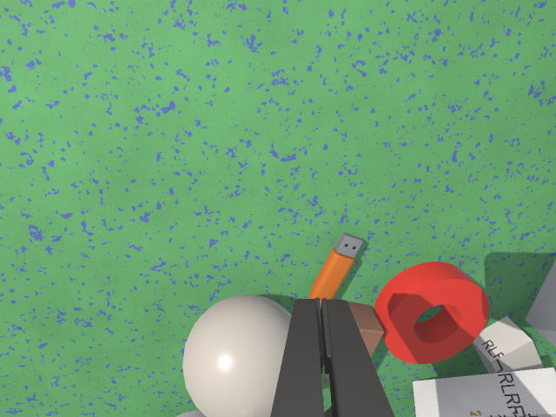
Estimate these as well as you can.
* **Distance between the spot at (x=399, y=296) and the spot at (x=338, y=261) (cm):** 4.7 centimeters
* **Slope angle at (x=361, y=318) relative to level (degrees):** 90°
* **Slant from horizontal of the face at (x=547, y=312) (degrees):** 90°
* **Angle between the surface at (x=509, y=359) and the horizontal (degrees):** 0°
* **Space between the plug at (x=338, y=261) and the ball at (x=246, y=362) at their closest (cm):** 1.8 centimeters
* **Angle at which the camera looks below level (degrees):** 65°
